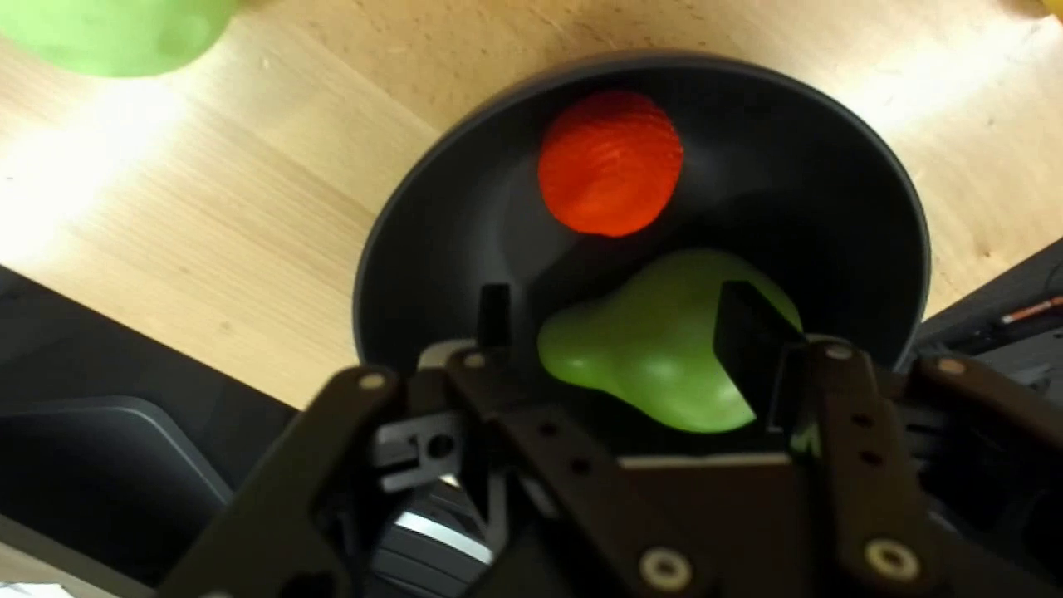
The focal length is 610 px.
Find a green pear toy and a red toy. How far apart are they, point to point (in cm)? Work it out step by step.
Green pear toy: pixel (665, 340), depth ≈ 19.8 cm
Red toy: pixel (611, 164), depth ≈ 16.5 cm
Gap in the image plane ≈ 5.5 cm
Depth gap = 19.8 - 16.5 = 3.3 cm
Distance = √(gap in the image plane² + depth gap²) = √(5.5² + 3.3²) = 6.4 cm
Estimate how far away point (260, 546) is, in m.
0.077
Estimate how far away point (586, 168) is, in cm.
16.7
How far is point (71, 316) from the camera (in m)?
1.181
